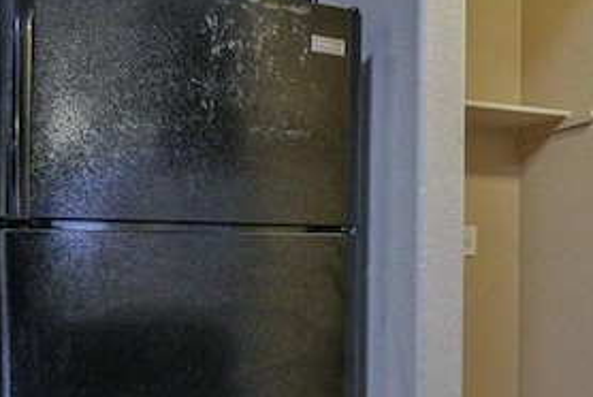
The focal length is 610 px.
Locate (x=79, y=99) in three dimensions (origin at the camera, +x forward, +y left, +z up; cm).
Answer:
(120, 39, 18)

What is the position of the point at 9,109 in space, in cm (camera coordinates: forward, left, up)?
(116, 50, 15)

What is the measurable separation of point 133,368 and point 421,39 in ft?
2.86

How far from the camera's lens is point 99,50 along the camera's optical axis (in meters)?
1.22

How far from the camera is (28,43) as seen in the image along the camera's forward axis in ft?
3.84

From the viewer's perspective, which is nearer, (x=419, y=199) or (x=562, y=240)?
(x=419, y=199)

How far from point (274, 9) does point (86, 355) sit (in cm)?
79

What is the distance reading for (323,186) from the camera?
1355 mm

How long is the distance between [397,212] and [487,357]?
1338 mm

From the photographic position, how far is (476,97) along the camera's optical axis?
2.46 metres

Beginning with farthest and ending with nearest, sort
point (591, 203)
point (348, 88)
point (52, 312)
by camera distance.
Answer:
point (591, 203), point (348, 88), point (52, 312)

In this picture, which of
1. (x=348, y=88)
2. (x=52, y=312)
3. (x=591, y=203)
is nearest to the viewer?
(x=52, y=312)

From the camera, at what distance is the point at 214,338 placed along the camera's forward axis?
1.26 meters

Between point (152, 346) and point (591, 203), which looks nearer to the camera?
point (152, 346)

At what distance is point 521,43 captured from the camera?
99.6 inches

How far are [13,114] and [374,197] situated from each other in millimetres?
762

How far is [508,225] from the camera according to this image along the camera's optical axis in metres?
2.46

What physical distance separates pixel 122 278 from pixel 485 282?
5.38 ft

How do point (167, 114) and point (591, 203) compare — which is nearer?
point (167, 114)

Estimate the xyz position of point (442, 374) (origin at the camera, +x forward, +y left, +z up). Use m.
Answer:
(1.25, -0.31, -0.37)

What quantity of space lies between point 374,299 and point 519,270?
4.14 feet

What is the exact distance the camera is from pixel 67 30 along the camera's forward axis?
1205mm

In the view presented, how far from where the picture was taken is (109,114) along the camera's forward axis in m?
1.22
